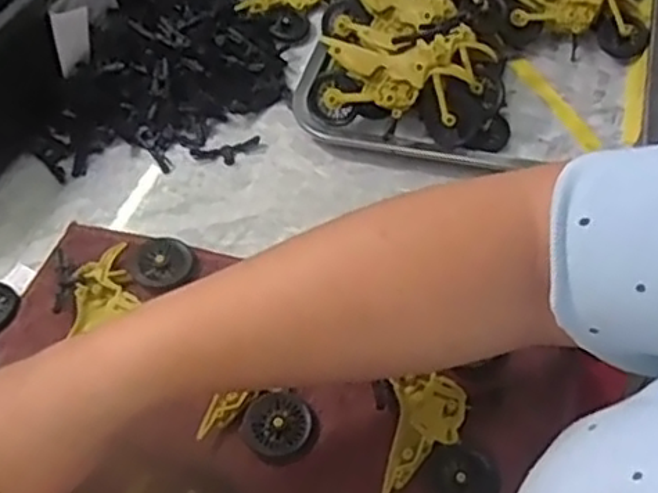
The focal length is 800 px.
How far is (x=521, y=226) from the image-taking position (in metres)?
0.34

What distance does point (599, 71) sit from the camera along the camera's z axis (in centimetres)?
61.7

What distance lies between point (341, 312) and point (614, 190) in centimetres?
12.5

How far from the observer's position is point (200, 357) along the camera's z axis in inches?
13.39

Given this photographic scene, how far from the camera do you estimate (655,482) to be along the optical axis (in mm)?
256

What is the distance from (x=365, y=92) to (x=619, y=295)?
300 millimetres

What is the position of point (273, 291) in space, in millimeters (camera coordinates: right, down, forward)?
(-22, 19, 344)

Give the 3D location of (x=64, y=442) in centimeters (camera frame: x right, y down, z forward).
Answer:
(-10.5, 8.0, 33.6)

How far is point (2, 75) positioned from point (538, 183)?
1.395 ft

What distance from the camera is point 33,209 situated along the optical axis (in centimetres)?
57.5

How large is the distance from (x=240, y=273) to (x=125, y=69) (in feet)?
1.01

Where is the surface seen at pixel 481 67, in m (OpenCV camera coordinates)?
(0.112, -0.130, 0.576)

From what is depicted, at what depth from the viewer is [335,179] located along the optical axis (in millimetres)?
570

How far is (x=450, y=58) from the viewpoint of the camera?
552 millimetres

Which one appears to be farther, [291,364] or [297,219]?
[297,219]

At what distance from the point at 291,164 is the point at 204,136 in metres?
0.07

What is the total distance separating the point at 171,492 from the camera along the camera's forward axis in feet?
1.38

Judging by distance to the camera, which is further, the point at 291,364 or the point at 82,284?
the point at 82,284

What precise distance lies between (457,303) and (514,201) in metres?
0.05

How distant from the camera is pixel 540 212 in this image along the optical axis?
338 millimetres
